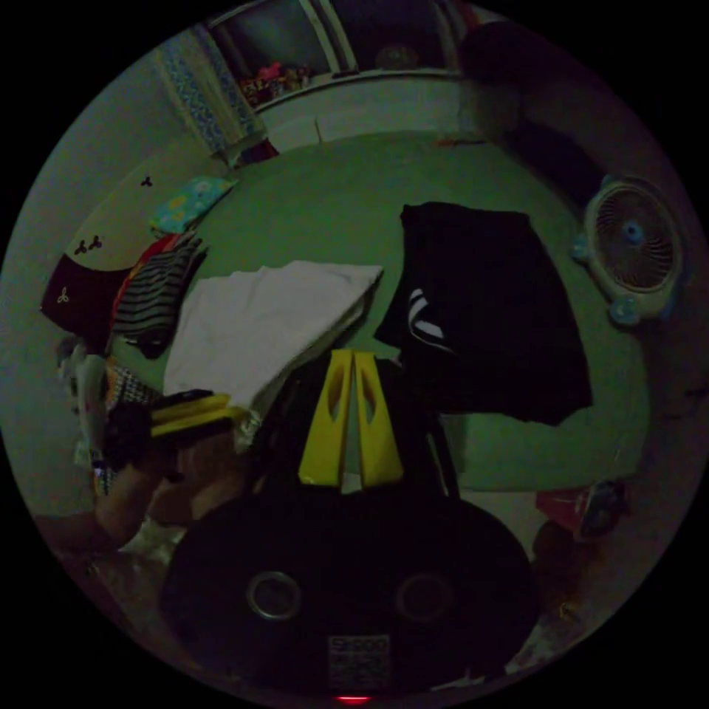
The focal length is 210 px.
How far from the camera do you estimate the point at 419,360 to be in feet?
0.943

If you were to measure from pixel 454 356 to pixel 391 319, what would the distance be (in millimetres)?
115

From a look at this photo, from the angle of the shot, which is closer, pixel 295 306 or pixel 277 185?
pixel 295 306

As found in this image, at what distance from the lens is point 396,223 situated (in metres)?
0.411

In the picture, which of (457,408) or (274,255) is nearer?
(457,408)

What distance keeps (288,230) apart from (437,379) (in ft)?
1.819

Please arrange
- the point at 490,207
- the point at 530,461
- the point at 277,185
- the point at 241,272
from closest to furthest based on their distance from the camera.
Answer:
the point at 530,461 < the point at 490,207 < the point at 241,272 < the point at 277,185

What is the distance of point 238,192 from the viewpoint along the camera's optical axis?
868mm

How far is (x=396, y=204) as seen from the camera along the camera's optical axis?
43.9 cm

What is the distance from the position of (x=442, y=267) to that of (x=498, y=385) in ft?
0.601

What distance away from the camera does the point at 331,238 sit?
44.3cm

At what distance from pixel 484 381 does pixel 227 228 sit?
0.998 meters

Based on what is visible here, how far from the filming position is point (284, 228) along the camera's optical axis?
518 millimetres

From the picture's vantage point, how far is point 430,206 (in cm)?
31.1

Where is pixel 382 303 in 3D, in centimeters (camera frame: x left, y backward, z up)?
(-4.6, -35.4, 10.0)

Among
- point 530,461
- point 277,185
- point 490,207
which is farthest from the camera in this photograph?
point 277,185

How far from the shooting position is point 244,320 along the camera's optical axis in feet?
1.430

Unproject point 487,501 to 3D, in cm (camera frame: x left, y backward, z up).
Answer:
(-20.4, -24.0, -21.9)

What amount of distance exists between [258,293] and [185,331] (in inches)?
11.53

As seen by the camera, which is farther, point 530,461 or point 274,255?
point 274,255

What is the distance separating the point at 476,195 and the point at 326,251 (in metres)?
0.437

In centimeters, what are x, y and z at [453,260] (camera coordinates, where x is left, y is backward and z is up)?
(-14.4, -26.8, 14.8)

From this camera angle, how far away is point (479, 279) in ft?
0.832
